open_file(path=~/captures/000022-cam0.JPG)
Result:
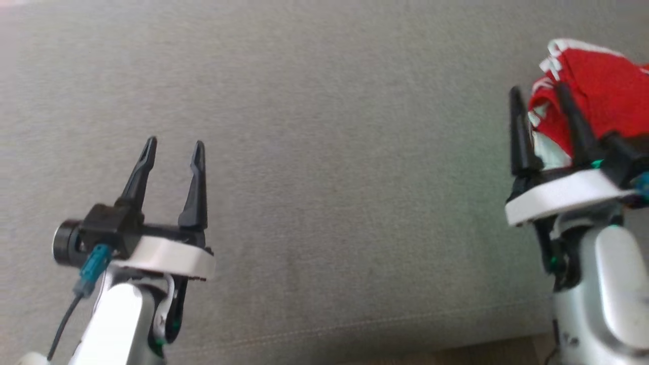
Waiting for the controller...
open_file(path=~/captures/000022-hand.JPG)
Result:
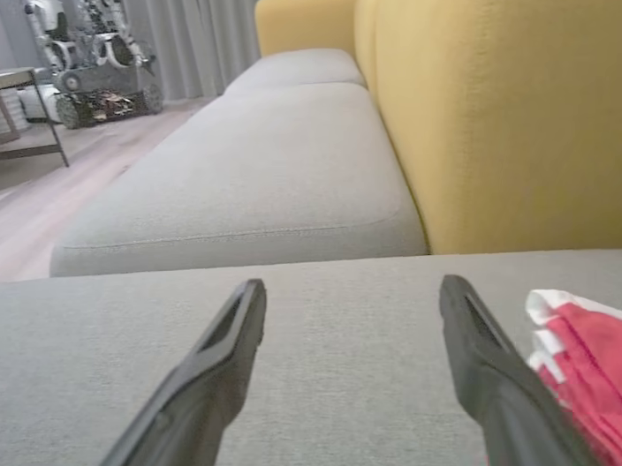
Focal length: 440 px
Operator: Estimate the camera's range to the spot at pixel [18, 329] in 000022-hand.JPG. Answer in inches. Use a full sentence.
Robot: The camera is separated from the spot at pixel [18, 329] in 000022-hand.JPG by 15.5 inches.
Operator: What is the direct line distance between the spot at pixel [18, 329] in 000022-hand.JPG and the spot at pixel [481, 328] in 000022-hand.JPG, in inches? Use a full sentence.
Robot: The spot at pixel [481, 328] in 000022-hand.JPG lies at a distance from the spot at pixel [18, 329] in 000022-hand.JPG of about 16.8 inches.
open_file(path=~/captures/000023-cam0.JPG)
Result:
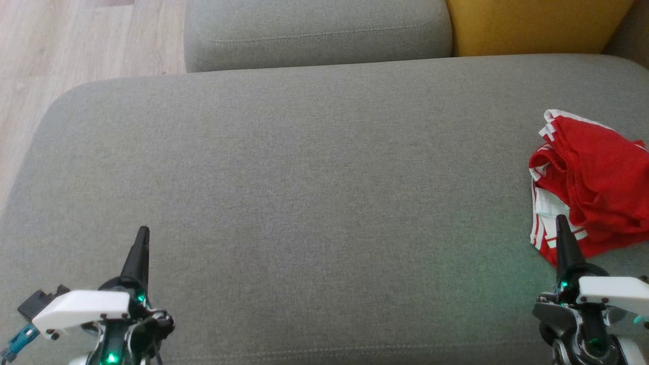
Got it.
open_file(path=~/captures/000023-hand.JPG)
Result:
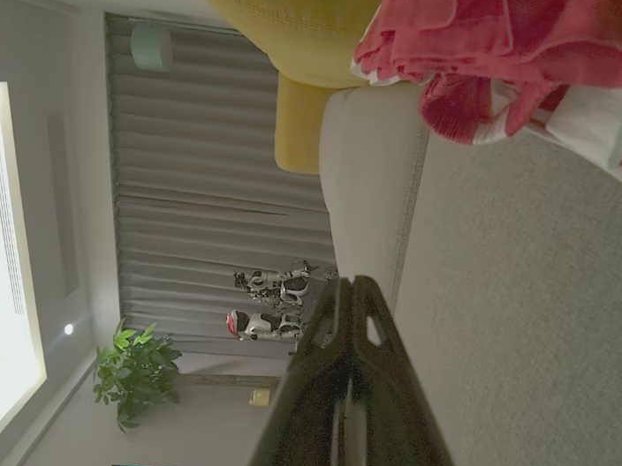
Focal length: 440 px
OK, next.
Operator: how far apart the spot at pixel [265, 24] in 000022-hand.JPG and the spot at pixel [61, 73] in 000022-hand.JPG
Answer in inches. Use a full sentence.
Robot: As the crow flies, the spot at pixel [265, 24] in 000022-hand.JPG to the spot at pixel [61, 73] in 000022-hand.JPG is 58.0 inches.
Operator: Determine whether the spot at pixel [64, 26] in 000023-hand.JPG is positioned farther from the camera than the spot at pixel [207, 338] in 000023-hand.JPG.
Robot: no
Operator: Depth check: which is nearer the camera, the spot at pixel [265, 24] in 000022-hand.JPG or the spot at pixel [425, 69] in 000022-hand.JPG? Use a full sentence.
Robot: Between the spot at pixel [265, 24] in 000022-hand.JPG and the spot at pixel [425, 69] in 000022-hand.JPG, the one more in the foreground is the spot at pixel [425, 69] in 000022-hand.JPG.
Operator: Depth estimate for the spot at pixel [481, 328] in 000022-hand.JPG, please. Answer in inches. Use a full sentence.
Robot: Looking through the camera, the spot at pixel [481, 328] in 000022-hand.JPG is about 3.6 inches away.
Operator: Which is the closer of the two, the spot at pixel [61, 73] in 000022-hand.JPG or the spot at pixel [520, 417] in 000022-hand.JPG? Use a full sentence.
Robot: Weighing the spot at pixel [61, 73] in 000022-hand.JPG against the spot at pixel [520, 417] in 000022-hand.JPG for camera distance, the nearer is the spot at pixel [520, 417] in 000022-hand.JPG.
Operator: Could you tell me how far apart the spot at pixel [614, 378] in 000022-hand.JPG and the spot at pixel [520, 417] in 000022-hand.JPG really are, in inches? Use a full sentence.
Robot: Measured in 3D, the distance from the spot at pixel [614, 378] in 000022-hand.JPG to the spot at pixel [520, 417] in 000022-hand.JPG is 4.7 inches.
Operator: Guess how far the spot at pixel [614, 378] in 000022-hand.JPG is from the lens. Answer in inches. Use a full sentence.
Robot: Measured from the camera, the spot at pixel [614, 378] in 000022-hand.JPG is 5.9 inches away.
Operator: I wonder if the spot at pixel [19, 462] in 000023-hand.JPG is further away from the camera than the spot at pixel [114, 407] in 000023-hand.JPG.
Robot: no
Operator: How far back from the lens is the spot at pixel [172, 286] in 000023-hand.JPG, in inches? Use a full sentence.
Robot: The spot at pixel [172, 286] in 000023-hand.JPG appears at a camera distance of 169.5 inches.
